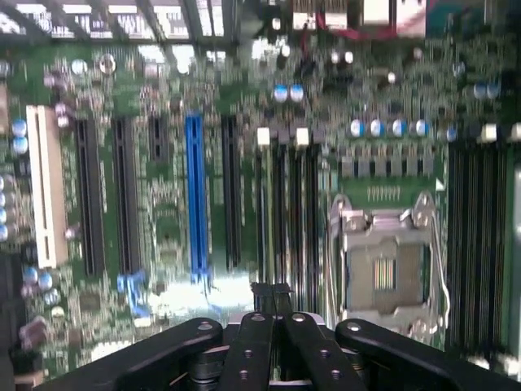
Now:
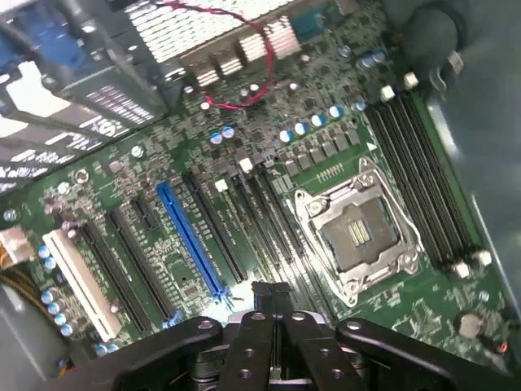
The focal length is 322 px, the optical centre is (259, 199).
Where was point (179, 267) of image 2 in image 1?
[168, 221]
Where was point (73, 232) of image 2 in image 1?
[65, 121]
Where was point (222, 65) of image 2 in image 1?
[327, 16]
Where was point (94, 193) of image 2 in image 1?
[112, 91]
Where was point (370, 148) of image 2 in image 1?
[437, 187]
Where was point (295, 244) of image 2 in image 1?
[310, 255]
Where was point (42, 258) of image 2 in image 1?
[14, 135]
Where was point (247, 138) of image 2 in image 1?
[312, 112]
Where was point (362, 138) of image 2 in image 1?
[435, 171]
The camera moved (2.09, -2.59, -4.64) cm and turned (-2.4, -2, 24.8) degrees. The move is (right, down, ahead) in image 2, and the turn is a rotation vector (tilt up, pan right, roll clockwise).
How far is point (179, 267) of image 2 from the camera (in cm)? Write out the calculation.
Same point in image 1: (168, 221)
Lens distortion: small
Without the rotation = (168, 221) rotated by (2.4, 2, -24.8) degrees = (195, 241)
Parallax in y = 241 - 267 = -26 px
Pixels from centre = 241 - 199 = 42 px
Depth = (focal length * move down - pixels from centre * move ahead) / parallax = (322 * (-2.59) - 42 * (-4.64)) / (-26) = (-833.98 - (-194.88)) / (-26) = -639.1 / (-26) = 24.6 cm
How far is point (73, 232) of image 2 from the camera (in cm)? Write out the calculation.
Same point in image 1: (65, 121)
Lens distortion: small
Without the rotation = (65, 121) rotated by (2.4, 2, -24.8) degrees = (61, 194)
Parallax in y = 194 - 232 = -38 px
Pixels from centre = 194 - 199 = -5 px
Depth = (focal length * move down - pixels from centre * move ahead) / parallax = (322 * (-2.59) - (-5) * (-4.64)) / (-38) = (-833.98 - 23.2) / (-38) = -857.18 / (-38) = 22.6 cm
